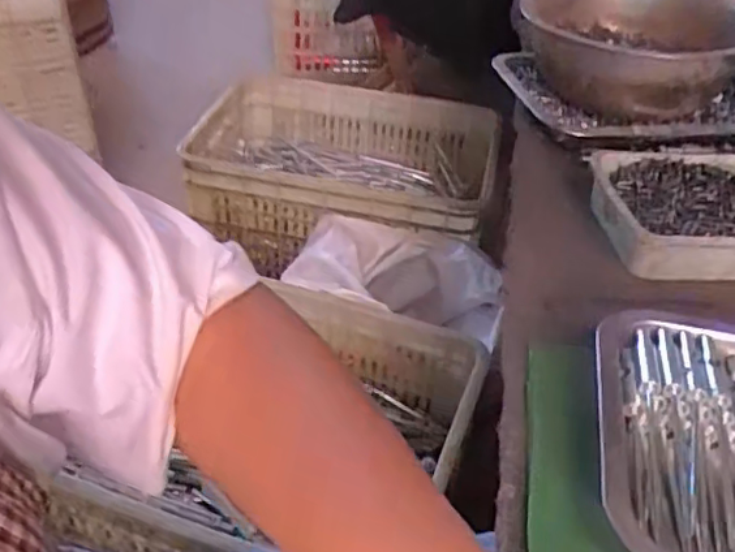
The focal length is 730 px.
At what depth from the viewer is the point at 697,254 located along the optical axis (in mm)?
532

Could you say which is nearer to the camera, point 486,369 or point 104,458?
point 104,458

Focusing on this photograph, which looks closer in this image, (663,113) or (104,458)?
(104,458)

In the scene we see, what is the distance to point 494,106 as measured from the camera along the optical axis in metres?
1.358

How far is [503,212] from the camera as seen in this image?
111.5 centimetres

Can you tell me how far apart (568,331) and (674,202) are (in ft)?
0.529

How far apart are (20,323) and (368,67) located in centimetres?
172.5

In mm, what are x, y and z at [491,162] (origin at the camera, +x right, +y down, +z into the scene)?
(237, -217, 1387)

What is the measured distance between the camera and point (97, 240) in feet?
0.905

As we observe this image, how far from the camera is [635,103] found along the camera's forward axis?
667 millimetres

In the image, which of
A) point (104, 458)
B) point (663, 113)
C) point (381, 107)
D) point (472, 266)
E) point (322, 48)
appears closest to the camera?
point (104, 458)

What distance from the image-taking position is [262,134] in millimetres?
1468

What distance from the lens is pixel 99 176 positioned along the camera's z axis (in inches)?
11.94

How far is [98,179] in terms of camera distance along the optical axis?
30.3 cm

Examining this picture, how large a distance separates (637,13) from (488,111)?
23.19 inches

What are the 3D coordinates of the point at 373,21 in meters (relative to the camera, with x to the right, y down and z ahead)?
(0.014, -0.629, 1.801)

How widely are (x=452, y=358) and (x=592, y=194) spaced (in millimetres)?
367

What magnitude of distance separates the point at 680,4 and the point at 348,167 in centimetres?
77.8

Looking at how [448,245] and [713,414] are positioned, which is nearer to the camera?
[713,414]

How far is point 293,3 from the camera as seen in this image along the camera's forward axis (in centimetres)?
185.8

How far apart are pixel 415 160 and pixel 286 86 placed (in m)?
0.308

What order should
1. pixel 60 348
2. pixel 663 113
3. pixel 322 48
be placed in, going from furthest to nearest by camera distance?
pixel 322 48 > pixel 663 113 > pixel 60 348

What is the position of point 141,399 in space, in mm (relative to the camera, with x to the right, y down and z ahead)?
(-95, 52, 306)
